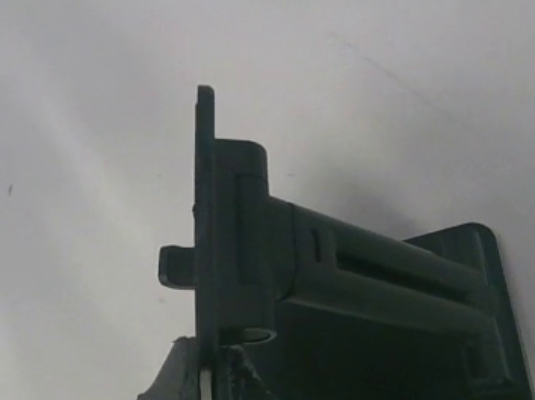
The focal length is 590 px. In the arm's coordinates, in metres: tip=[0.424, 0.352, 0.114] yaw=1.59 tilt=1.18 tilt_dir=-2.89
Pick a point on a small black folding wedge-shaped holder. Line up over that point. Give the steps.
Small black folding wedge-shaped holder: at (386, 338)
Spot straight below the gripper: (329, 375)
Error right in the image ≈ 0.022 m
Error up in the image ≈ 0.012 m
Image right, in the arm's axes = (cos(yaw), sin(yaw)) = (cos(1.59), sin(1.59)) = (-0.019, 1.000)
Image up, in the arm's axes = (-sin(yaw), cos(yaw)) = (-1.000, -0.019)
Move = error right · image right + error up · image up = 0.022 · (-0.019, 1.000) + 0.012 · (-1.000, -0.019) = (-0.012, 0.022) m
New position = tip + move = (0.424, 0.352) + (-0.012, 0.022) = (0.412, 0.374) m
Distance to move = √((-0.012)² + 0.022²) = 0.025 m
Lined up before moving (within 0.02 m)? 0.025 ≥ 0.02, so no
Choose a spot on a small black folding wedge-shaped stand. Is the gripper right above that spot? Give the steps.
Small black folding wedge-shaped stand: at (342, 334)
Spot straight below the gripper: (329, 375)
Error right in the image ≈ 0.006 m
Error up in the image ≈ 0.015 m
Image right, in the arm's axes = (cos(yaw), sin(yaw)) = (cos(1.59), sin(1.59)) = (-0.019, 1.000)
Image up, in the arm's axes = (-sin(yaw), cos(yaw)) = (-1.000, -0.019)
Move = error right · image right + error up · image up = 0.006 · (-0.019, 1.000) + 0.015 · (-1.000, -0.019) = (-0.015, 0.006) m
New position = tip + move = (0.424, 0.352) + (-0.015, 0.006) = (0.409, 0.358) m
Distance to move = √((-0.015)² + 0.006²) = 0.016 m
Lined up (within 0.02 m)? 0.016 < 0.02, so yes
